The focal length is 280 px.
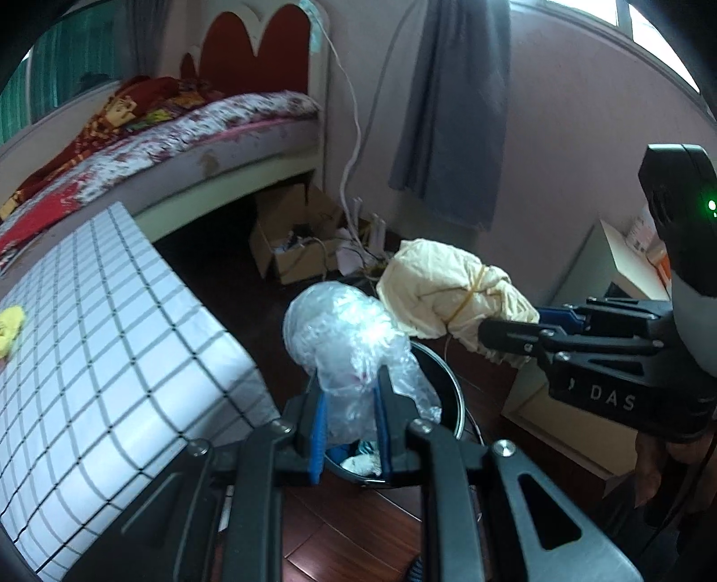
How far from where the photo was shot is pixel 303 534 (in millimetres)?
392

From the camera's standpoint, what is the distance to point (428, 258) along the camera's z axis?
0.501 feet

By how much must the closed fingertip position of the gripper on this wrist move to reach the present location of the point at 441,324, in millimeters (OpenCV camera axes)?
(55, -23, 28)

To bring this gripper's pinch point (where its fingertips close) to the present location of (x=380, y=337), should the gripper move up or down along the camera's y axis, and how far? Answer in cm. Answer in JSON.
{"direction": "up", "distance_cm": 2.0}

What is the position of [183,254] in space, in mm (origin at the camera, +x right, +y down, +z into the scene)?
(-677, -205, 958)

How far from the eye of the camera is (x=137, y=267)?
0.242 m

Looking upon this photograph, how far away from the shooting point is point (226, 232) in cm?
106.0

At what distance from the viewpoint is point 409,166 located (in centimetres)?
60.9

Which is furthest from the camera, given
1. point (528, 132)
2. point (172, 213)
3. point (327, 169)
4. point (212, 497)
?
point (327, 169)

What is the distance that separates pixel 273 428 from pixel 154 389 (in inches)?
5.63

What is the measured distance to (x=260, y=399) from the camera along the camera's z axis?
8.46 inches

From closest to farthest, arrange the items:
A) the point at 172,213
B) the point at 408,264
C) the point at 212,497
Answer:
the point at 212,497, the point at 408,264, the point at 172,213

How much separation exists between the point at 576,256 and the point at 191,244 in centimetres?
138.6

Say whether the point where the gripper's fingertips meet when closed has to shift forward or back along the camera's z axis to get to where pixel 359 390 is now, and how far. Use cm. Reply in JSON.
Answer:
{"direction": "back", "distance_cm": 1.9}

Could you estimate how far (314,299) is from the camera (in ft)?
0.425

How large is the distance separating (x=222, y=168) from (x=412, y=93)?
53.1cm

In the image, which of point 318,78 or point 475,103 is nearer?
point 475,103

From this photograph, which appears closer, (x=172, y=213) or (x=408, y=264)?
(x=408, y=264)

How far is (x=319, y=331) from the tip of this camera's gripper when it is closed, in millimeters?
29

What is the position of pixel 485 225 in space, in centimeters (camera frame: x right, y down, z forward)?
(31.5, -18.4, 56.4)

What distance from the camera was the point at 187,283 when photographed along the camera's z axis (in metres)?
0.848

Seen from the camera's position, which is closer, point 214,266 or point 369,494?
point 369,494

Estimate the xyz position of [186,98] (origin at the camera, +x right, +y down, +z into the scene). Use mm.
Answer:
(-801, -1016, 875)

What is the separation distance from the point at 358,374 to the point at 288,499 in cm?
50.9

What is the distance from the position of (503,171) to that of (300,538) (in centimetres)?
98.5

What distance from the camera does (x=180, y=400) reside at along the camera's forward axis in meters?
0.153

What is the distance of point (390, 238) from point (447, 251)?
33.77 inches
